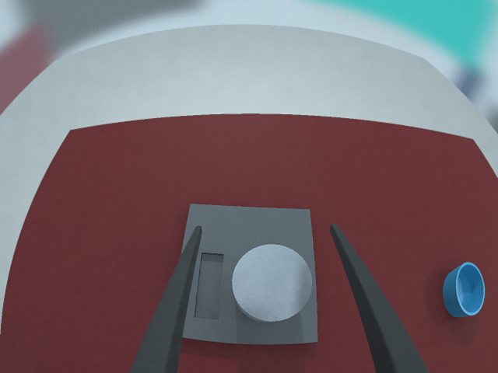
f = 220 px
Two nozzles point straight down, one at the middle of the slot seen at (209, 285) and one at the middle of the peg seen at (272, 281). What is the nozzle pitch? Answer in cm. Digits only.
4
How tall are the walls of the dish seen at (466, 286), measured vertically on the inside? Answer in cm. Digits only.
2
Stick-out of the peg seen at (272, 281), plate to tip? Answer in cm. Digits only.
4
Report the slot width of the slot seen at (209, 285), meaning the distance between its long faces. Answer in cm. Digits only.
2
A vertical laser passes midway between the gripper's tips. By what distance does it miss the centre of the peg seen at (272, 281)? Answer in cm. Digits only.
2
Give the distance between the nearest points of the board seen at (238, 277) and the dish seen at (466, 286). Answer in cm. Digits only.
15
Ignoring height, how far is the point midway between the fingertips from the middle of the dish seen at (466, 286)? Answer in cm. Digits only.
23
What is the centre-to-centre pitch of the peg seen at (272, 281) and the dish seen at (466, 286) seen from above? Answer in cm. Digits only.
22
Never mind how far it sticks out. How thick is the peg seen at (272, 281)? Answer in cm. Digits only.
5
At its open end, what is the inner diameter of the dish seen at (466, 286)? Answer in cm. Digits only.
5
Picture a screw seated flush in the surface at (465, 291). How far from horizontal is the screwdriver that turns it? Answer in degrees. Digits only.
90
